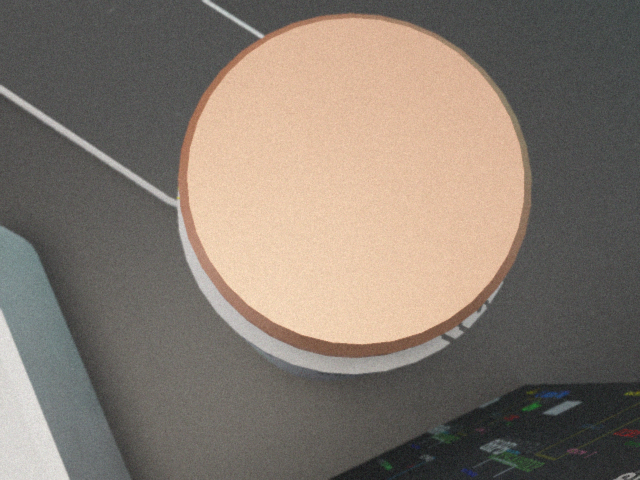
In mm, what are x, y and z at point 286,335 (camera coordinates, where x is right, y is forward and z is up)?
(-6, 140, -18)

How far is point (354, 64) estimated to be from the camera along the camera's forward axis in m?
0.15

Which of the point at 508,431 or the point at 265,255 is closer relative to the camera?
the point at 265,255

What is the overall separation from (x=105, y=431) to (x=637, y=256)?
0.700 ft

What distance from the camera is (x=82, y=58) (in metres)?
0.30

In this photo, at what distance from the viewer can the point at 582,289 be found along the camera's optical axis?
11.72 inches

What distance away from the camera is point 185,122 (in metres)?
0.30

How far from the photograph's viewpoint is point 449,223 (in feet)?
0.47

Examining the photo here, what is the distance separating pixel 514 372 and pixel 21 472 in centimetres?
18.6

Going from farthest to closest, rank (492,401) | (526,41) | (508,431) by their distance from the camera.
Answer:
(526,41) > (492,401) > (508,431)

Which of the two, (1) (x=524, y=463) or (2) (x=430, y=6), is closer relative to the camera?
(1) (x=524, y=463)

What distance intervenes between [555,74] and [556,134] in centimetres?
2.6

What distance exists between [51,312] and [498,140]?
0.19m

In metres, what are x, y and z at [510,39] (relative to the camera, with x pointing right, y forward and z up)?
(0.079, 0.317, 0.083)

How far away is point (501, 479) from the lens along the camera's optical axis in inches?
6.22

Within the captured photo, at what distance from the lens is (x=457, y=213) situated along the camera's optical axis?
144 millimetres

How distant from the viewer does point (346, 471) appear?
0.914 ft
